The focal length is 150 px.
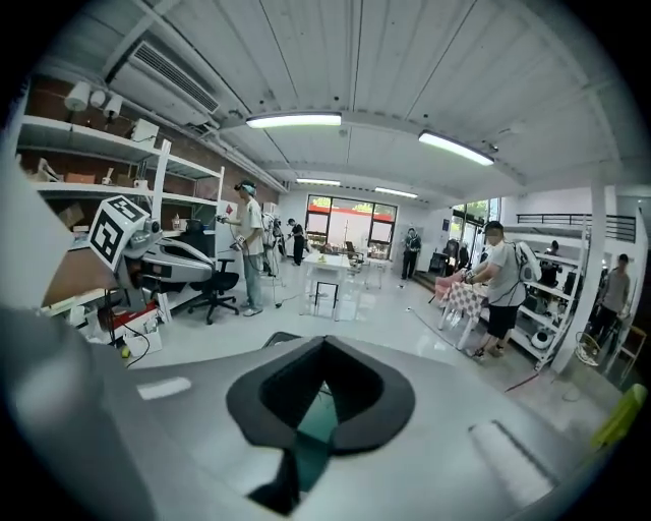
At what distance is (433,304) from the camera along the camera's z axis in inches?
113.93

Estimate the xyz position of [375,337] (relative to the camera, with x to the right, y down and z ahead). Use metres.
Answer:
(0.635, 0.961, 1.784)

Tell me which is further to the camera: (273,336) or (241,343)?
(241,343)

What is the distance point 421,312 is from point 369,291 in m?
1.208

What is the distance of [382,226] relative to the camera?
445.3 centimetres

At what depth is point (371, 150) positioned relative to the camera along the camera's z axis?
99.63 inches

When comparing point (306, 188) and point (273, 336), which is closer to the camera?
point (273, 336)

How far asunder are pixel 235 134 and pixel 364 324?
3970 mm

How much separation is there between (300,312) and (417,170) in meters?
3.807

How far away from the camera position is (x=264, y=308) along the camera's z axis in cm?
210.0

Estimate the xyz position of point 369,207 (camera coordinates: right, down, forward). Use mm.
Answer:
(1312, -1623, 4348)

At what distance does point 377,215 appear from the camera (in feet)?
14.506

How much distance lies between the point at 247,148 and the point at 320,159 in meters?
1.686

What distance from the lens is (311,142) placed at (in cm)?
254.9

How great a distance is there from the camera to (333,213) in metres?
4.465

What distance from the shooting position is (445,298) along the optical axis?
6.273 feet

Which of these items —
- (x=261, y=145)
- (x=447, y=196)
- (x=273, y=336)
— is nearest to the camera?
(x=273, y=336)

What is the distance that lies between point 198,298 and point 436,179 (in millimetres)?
5346

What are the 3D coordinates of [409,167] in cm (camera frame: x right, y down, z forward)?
(187.2, -210.7, 288.0)

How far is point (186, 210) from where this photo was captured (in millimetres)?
1908

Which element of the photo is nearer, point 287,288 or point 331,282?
point 331,282

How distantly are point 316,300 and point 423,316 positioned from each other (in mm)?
1908

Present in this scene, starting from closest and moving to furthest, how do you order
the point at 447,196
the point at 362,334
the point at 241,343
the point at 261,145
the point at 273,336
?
the point at 273,336
the point at 241,343
the point at 362,334
the point at 261,145
the point at 447,196
